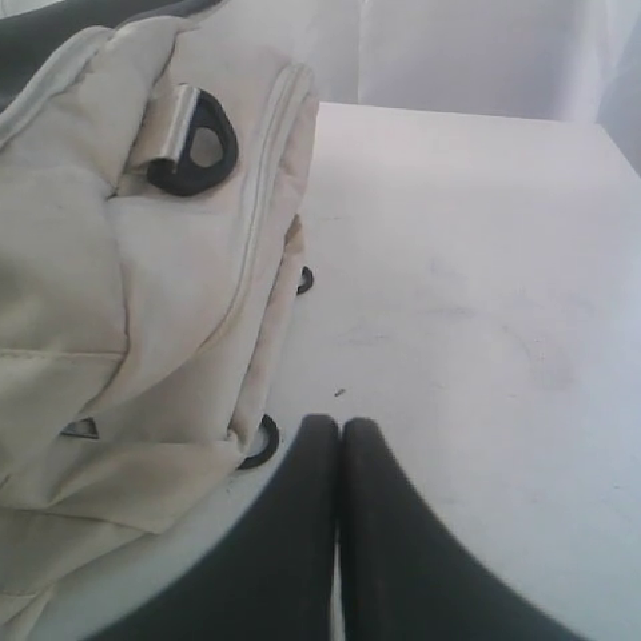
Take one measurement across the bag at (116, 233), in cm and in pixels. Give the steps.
True size ≈ 21.2 cm
Edges: (116, 31), (116, 548)
Size in the image = 548 - 31 = 517 px
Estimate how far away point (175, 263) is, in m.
0.212
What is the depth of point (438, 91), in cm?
75.0
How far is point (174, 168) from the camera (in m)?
0.240
